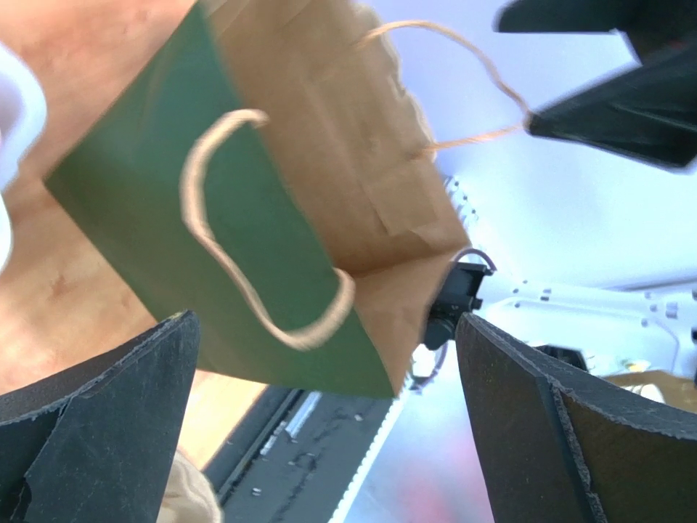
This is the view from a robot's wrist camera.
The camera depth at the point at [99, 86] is 16.9 in.
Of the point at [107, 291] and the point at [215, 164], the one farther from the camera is the point at [107, 291].
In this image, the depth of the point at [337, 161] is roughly 12.4 in.
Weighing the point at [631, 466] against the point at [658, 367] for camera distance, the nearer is the point at [631, 466].
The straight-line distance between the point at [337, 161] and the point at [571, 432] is 10.1 in.
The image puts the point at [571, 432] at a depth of 3.1 in.
